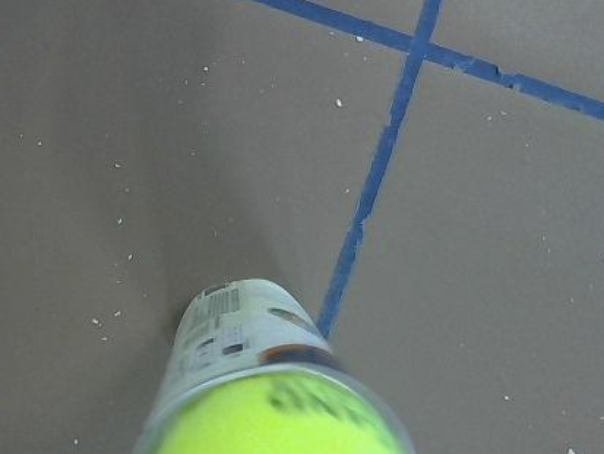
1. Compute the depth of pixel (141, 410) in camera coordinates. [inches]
Approx. 15.2 inches
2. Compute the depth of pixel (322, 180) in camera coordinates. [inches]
Approx. 15.4 inches
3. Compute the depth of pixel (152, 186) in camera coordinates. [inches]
Approx. 15.0 inches
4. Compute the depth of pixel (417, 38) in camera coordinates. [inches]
Approx. 15.4 inches
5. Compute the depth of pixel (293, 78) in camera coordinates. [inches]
Approx. 15.2 inches
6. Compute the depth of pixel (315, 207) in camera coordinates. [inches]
Approx. 15.4 inches
